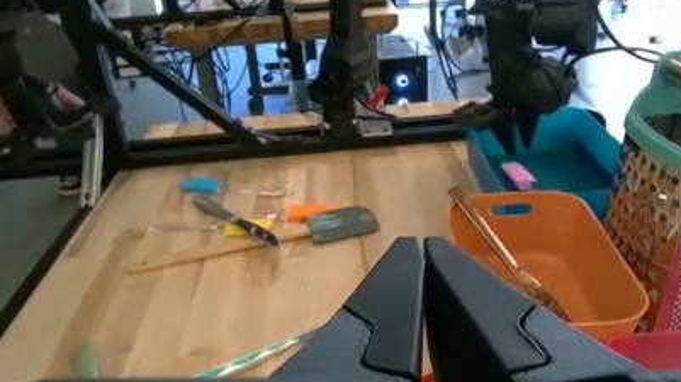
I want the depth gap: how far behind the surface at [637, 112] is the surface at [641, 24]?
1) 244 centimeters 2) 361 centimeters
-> 2
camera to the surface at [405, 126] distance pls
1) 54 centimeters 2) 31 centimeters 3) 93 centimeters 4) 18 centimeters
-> 3
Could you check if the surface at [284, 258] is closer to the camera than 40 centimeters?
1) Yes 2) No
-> 2
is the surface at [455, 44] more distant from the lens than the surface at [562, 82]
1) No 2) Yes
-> 2
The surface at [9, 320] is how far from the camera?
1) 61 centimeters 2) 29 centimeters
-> 1
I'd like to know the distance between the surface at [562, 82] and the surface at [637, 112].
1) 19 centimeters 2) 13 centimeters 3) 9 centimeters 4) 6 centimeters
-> 1
